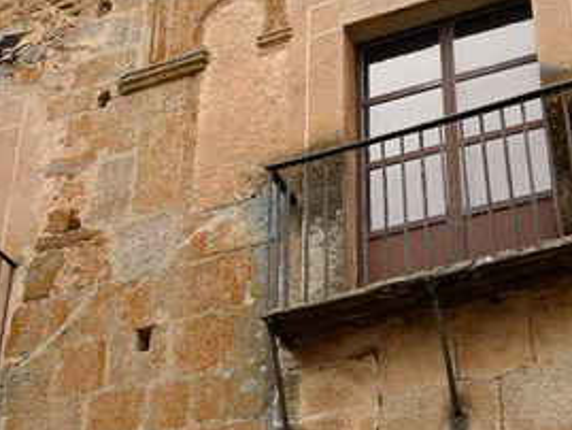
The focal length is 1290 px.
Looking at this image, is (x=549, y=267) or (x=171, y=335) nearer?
(x=549, y=267)

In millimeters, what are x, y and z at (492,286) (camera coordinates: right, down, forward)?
(832, 287, 5188)

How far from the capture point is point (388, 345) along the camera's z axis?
5471 millimetres

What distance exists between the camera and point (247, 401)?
5716 mm

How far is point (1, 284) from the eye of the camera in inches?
268

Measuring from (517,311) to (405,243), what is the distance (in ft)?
2.06

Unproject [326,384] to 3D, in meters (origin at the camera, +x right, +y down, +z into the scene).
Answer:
(0.17, 0.73, 5.54)

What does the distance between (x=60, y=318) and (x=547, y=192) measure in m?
2.54

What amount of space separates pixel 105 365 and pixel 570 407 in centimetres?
233

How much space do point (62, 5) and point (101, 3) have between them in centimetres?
31

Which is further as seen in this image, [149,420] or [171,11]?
[171,11]

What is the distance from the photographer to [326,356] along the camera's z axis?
559 cm

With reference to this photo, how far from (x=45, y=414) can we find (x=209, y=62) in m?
2.11

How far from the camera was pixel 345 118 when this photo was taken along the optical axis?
6398 mm

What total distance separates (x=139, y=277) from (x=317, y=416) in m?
1.39

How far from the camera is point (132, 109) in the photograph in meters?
7.12

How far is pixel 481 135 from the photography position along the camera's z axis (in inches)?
219

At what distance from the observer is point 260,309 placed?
5964 millimetres

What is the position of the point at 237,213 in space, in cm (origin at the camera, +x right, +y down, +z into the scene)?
(-24, -1, 634)

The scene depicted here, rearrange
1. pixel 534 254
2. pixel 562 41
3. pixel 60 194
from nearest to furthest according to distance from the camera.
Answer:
pixel 534 254
pixel 562 41
pixel 60 194

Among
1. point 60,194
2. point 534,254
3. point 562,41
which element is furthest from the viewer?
point 60,194

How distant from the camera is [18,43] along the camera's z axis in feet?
26.1

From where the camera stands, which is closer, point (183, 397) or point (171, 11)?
point (183, 397)
